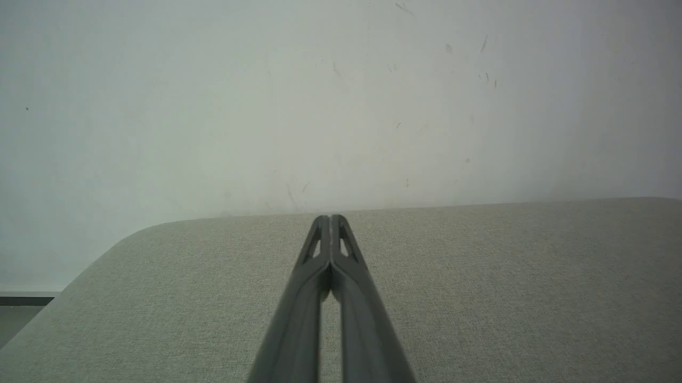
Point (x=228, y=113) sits 51.0 cm from the camera.
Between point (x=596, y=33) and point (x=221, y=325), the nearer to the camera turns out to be point (x=221, y=325).
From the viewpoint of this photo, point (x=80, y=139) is 52.6 cm away.
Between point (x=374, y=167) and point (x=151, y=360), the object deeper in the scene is point (x=374, y=167).
